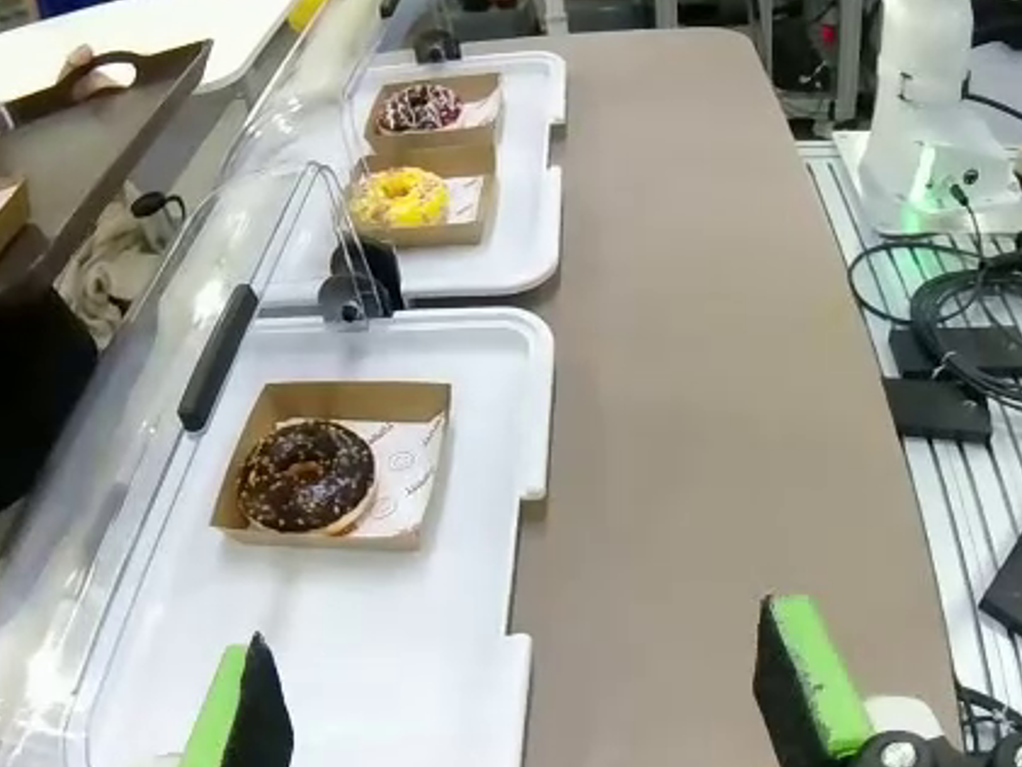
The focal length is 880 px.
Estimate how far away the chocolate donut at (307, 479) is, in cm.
60.2
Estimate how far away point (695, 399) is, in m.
0.61
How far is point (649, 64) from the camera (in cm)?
99.8
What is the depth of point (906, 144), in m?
0.89
